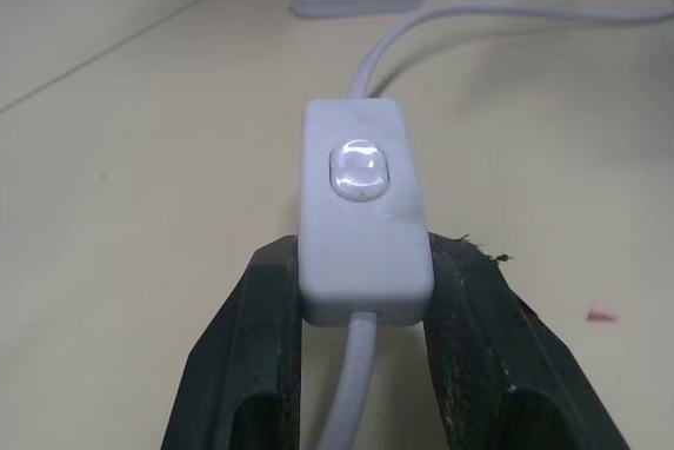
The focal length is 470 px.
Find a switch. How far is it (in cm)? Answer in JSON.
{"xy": [362, 199], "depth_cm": 8.6}
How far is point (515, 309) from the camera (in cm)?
6.7
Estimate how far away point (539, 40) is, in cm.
20.8
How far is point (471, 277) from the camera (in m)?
0.07
